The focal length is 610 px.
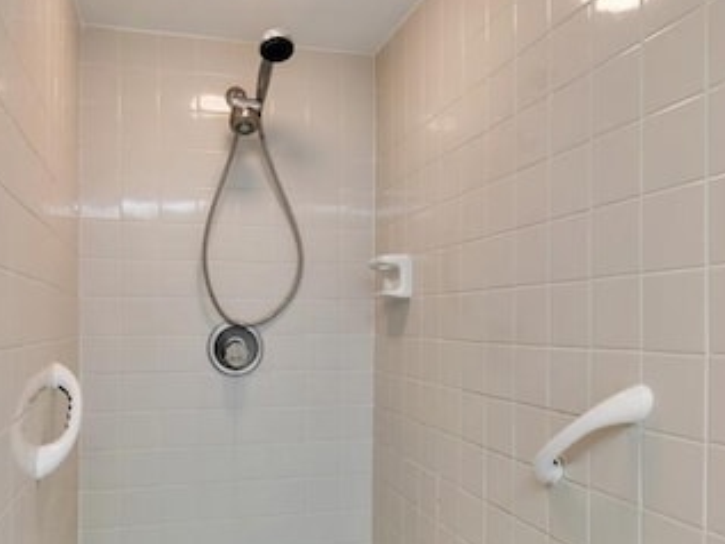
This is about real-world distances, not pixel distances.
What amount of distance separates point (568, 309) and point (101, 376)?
1295 mm

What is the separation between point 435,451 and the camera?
1525 millimetres

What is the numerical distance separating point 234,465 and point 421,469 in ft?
1.92

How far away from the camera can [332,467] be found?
188cm

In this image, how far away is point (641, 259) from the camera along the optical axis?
36.1 inches

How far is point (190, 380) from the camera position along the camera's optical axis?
5.82 ft

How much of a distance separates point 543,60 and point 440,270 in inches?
21.5

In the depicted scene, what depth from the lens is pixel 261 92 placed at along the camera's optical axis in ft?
5.51

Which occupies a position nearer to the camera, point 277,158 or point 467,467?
point 467,467

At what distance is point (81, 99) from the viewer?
1.74 m

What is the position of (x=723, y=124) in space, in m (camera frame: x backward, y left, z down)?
(-0.81, -0.44, -0.17)

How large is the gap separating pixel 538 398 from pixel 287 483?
99 cm

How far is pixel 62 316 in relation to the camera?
1413mm

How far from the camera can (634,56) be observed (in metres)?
0.95

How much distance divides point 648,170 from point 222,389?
131cm

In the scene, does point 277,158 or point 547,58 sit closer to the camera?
point 547,58

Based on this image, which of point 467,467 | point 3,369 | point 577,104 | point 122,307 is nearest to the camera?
point 3,369

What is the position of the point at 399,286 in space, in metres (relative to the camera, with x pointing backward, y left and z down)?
(-1.69, -0.09, 0.05)

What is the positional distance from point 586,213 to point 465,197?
0.43m

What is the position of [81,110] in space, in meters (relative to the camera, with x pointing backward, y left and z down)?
(-1.74, 0.81, -0.45)

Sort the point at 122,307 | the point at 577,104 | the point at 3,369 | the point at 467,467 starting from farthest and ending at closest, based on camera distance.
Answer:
the point at 122,307
the point at 467,467
the point at 577,104
the point at 3,369

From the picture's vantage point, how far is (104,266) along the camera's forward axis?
1.72m
